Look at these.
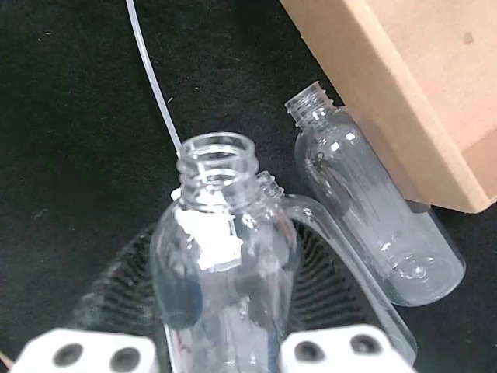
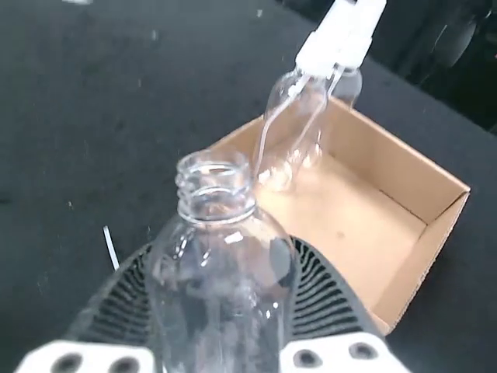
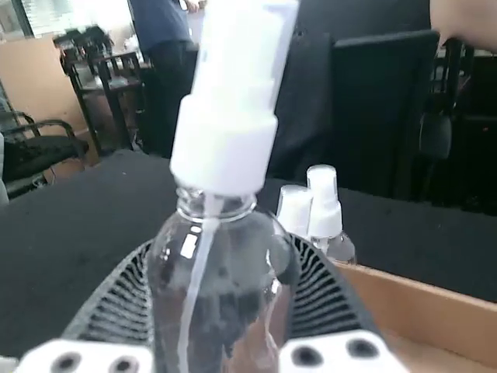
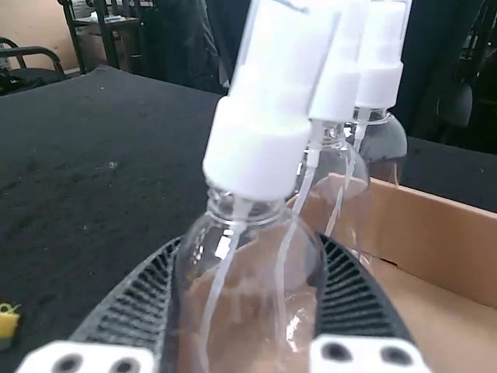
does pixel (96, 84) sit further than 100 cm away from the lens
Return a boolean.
False
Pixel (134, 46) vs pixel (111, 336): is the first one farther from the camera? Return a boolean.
True
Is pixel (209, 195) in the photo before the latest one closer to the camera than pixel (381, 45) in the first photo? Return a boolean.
True
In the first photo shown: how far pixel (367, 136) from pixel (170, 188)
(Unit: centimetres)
Around 9.7 cm.
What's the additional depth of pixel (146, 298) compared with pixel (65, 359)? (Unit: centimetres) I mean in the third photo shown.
Around 2.6 cm.
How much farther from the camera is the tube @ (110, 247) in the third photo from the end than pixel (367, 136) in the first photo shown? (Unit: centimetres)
7.8 cm.
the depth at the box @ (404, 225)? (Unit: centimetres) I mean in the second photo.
Around 29.6 cm.
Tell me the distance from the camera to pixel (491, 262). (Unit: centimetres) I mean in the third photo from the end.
Around 27.9 cm.
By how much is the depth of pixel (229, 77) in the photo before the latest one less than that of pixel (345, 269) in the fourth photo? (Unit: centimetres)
2.3 cm.
